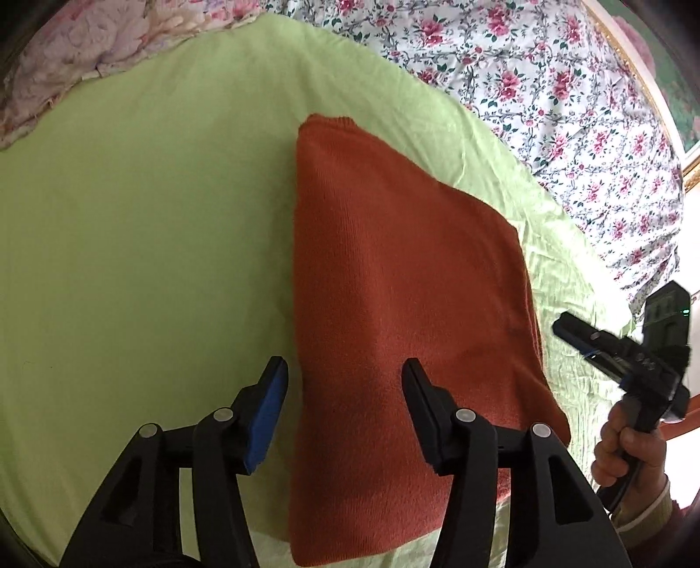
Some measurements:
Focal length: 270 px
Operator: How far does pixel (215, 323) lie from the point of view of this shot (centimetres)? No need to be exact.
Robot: Looking through the camera, pixel (215, 323) is about 15 cm away.
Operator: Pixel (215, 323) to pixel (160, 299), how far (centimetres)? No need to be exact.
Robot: The estimated distance from pixel (160, 299) to pixel (215, 323) is 4 cm.
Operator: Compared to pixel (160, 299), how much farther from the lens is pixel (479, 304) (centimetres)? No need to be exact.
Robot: The range offset of pixel (479, 304) beyond pixel (160, 299) is 6 cm.
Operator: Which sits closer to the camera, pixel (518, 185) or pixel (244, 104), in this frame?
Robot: Of the two, pixel (518, 185) and pixel (244, 104), the one nearest the camera is pixel (244, 104).
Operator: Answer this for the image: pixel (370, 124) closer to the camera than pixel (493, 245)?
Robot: no
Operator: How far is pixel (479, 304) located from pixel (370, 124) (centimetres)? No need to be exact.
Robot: Straight-line distance, pixel (479, 304) to pixel (370, 124): 23 cm.
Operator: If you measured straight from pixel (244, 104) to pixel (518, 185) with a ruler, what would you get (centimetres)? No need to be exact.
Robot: Pixel (244, 104) and pixel (518, 185) are 42 cm apart.
